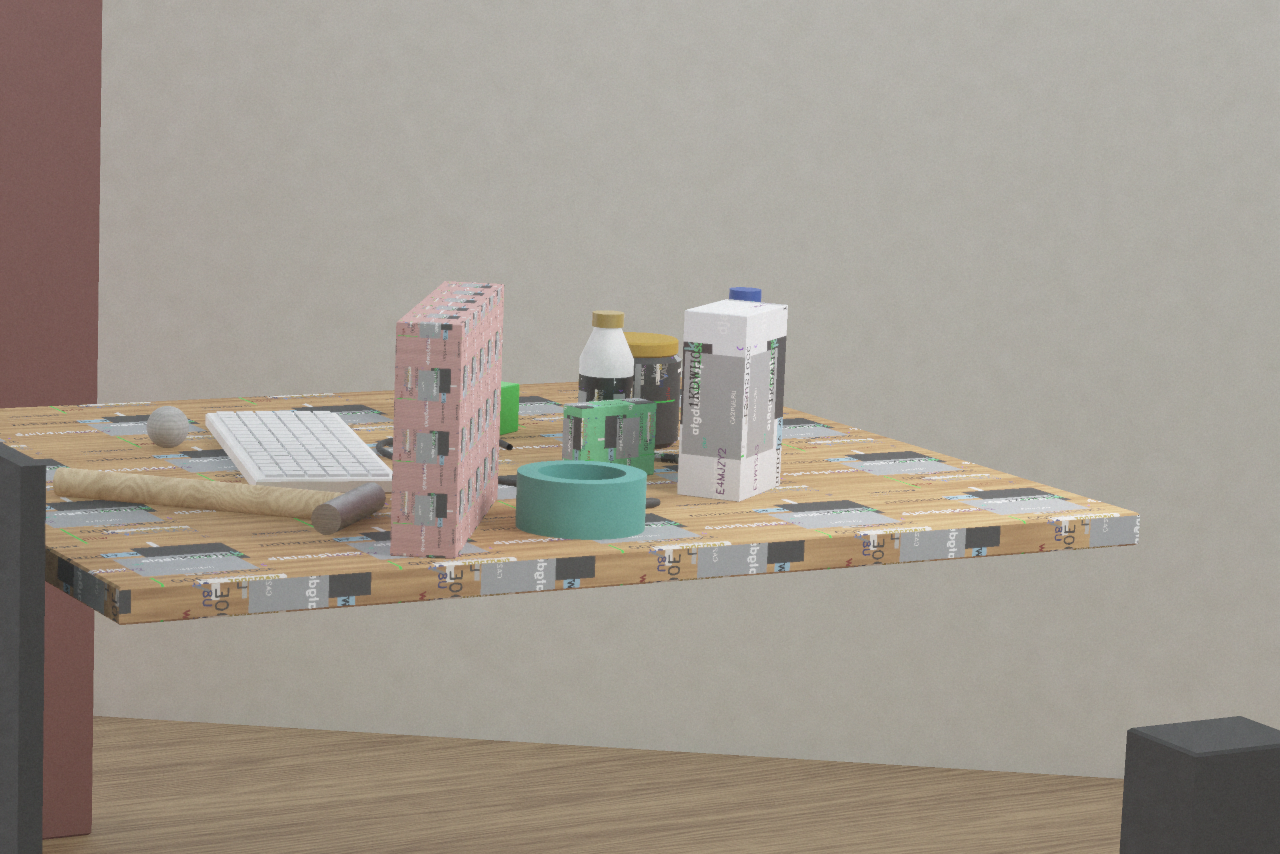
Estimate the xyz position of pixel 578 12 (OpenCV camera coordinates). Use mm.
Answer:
(-98, -659, 5577)

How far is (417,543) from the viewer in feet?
9.36

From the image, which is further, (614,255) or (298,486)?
(614,255)

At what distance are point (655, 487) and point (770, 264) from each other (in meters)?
2.44

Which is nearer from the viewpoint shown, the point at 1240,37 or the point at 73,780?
the point at 73,780

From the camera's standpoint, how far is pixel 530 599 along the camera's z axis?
5738 mm

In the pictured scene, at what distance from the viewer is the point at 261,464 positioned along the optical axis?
315.0 cm

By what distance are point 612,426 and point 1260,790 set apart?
1.30 m

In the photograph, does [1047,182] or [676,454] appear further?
[1047,182]

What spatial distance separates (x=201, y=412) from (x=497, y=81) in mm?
2166

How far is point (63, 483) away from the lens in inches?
119.59

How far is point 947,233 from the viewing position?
557.8cm

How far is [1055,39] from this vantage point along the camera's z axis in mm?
5513

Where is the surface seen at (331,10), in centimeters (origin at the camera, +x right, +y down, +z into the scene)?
(-49.4, -66.6, 561.3)

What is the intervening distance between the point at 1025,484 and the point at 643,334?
1.358 feet

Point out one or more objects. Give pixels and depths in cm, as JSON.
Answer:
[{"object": "box", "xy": [732, 399], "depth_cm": 313.8}, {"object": "ball", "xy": [167, 427], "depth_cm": 328.9}]

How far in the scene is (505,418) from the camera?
3.46 metres

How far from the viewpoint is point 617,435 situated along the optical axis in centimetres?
323.6
